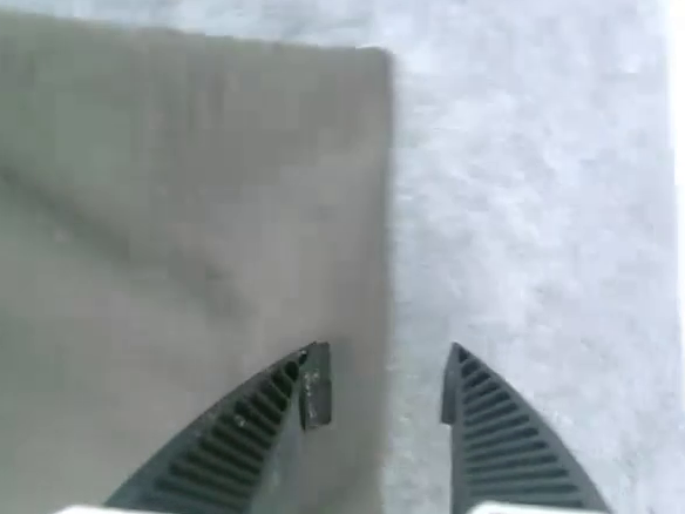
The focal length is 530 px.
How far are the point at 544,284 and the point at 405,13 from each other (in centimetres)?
12.1

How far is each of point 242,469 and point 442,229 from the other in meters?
0.127

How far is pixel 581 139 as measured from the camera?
0.219 metres

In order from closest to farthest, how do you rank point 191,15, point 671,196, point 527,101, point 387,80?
1. point 191,15
2. point 387,80
3. point 527,101
4. point 671,196

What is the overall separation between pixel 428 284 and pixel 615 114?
116mm

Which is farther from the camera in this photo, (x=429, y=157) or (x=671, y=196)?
(x=671, y=196)

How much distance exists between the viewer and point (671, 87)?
0.786 ft

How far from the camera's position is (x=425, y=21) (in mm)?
180

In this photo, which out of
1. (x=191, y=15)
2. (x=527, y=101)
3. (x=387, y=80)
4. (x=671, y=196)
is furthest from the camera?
(x=671, y=196)

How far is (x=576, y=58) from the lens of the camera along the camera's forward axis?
0.212 meters

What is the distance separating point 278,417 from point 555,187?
162 mm

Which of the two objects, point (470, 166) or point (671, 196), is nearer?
point (470, 166)

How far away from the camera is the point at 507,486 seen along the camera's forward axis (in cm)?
8.3

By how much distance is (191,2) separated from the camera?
0.487ft

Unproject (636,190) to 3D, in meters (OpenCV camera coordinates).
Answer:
(0.135, -0.030, 0.239)

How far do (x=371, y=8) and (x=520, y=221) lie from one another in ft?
0.323

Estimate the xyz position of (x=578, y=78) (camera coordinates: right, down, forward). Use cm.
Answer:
(9.7, -7.3, 21.4)

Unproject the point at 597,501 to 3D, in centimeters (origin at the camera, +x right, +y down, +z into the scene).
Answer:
(3.9, 3.8, 8.0)

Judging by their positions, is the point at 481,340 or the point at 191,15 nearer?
the point at 191,15

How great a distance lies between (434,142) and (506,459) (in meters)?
0.124

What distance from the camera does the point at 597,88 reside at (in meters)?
0.219

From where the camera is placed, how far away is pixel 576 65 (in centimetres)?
21.3

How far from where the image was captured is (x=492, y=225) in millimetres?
204
